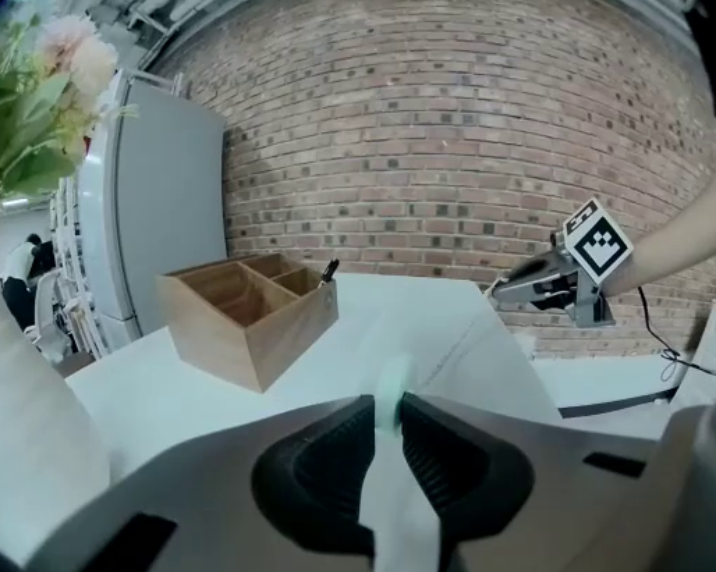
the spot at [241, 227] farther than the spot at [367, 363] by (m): 0.748
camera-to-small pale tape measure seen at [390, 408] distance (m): 0.098
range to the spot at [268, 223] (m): 0.941
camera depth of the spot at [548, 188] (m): 0.561
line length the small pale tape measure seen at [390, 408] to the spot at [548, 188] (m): 0.931
